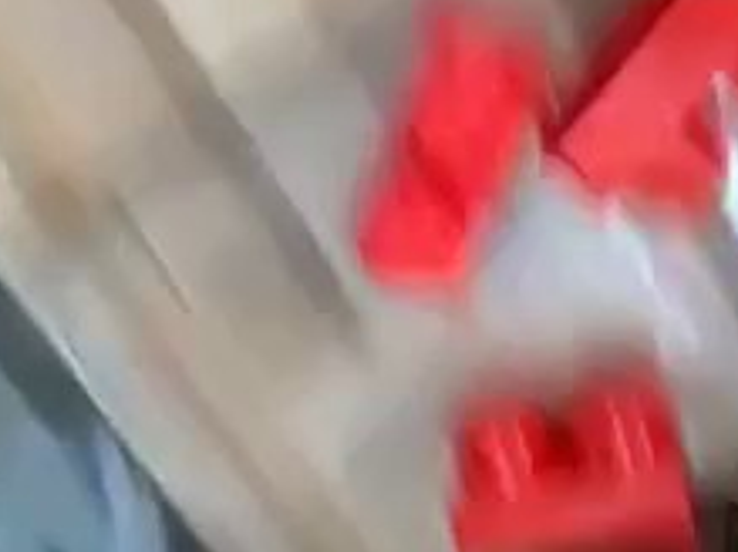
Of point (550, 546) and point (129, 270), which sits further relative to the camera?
point (129, 270)

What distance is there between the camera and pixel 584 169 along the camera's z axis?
0.25 meters

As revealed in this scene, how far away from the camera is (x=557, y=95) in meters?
0.27

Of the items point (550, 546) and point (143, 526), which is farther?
point (143, 526)

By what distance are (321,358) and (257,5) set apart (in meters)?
0.10

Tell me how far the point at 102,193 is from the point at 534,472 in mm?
147

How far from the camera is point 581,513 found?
28.1cm

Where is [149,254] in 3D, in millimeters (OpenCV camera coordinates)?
(-64, -6, 324)

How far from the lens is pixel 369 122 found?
29.6 centimetres

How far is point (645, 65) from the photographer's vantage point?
0.24 metres

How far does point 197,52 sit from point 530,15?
8.9cm

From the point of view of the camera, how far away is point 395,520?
0.34 m

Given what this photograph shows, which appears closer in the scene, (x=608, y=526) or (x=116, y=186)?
(x=608, y=526)

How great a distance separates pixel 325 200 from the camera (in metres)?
0.31

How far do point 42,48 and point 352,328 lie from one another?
0.12m

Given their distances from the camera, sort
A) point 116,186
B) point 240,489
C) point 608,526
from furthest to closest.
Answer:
point 240,489 > point 116,186 > point 608,526

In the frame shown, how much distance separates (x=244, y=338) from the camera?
0.33m

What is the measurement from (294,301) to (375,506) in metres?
0.07

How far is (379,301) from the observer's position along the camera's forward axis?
31.3 cm

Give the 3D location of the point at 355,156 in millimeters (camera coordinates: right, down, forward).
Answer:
(-4, -32, 300)

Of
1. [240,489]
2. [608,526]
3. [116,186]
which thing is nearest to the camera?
[608,526]

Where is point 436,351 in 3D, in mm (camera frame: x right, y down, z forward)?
(19, 22, 315)

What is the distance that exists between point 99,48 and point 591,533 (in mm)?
186
